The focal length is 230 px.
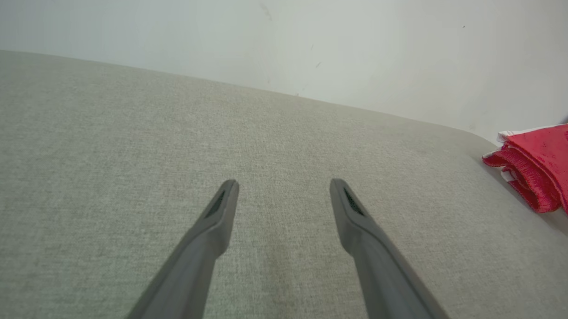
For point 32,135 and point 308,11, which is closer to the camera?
point 32,135

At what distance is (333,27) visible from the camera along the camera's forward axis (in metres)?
0.528

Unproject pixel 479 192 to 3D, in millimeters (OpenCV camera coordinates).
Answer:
(222, 38, 261)

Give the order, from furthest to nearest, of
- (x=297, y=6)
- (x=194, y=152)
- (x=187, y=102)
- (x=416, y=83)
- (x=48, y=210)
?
(x=416, y=83) → (x=297, y=6) → (x=187, y=102) → (x=194, y=152) → (x=48, y=210)

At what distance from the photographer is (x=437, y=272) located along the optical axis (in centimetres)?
16.3

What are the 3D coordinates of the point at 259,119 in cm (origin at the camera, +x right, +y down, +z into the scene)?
(-2.7, -4.4, 24.4)

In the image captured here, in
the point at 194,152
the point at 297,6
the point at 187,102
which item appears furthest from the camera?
the point at 297,6

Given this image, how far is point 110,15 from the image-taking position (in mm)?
419

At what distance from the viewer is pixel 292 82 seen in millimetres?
602

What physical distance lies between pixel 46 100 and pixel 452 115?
1.023 meters

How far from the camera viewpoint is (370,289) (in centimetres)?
6.6

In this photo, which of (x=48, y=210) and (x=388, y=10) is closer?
(x=48, y=210)

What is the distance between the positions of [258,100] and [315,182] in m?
0.147

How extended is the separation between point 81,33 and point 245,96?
433 millimetres

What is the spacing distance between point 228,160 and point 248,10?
1.418 feet

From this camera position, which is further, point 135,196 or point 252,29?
point 252,29

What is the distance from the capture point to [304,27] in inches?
20.28

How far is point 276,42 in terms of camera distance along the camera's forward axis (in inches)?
20.65

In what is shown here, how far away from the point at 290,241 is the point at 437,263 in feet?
0.376

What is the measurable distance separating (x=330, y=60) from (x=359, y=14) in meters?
0.119

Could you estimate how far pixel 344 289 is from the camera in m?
0.133

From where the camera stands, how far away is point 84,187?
0.131 m

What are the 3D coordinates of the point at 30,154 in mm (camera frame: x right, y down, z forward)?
(-165, -3, 137)
